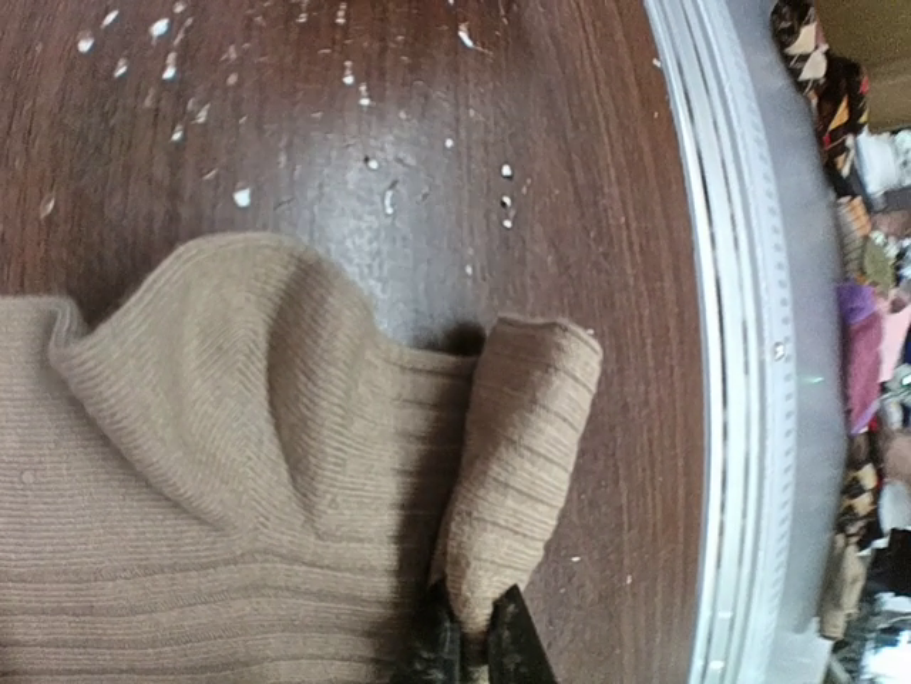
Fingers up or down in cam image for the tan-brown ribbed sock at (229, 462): Up
